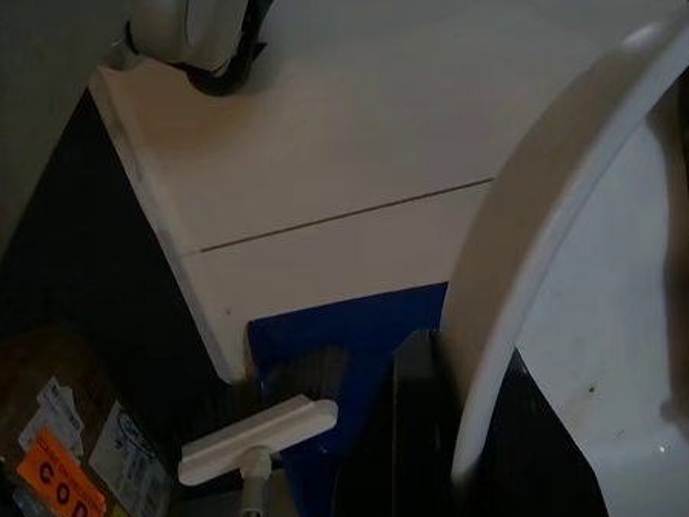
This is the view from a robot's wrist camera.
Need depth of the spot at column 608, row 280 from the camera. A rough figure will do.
12 centimetres
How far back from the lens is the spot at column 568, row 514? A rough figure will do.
6 centimetres
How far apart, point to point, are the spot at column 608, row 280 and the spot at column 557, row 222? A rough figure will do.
7 centimetres
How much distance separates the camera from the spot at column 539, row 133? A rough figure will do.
8 centimetres
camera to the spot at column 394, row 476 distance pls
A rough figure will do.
7 centimetres
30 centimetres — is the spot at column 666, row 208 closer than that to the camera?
yes
